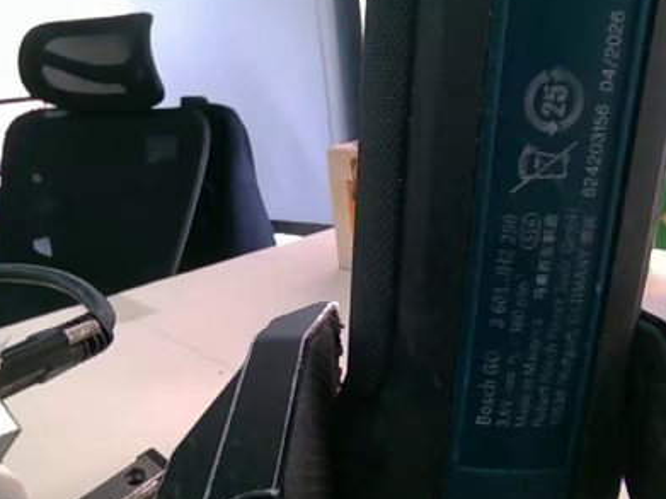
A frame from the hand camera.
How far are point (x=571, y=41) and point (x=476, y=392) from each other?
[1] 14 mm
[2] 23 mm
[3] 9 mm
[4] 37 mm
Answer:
[4]
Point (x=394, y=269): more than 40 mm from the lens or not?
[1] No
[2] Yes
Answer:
[2]
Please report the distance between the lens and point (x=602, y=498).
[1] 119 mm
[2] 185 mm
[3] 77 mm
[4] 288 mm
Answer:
[3]
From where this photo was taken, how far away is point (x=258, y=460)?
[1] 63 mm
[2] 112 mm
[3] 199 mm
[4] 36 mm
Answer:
[1]
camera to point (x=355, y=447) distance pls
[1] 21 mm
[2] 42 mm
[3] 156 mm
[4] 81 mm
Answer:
[4]
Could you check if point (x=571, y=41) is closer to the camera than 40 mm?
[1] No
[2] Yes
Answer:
[1]
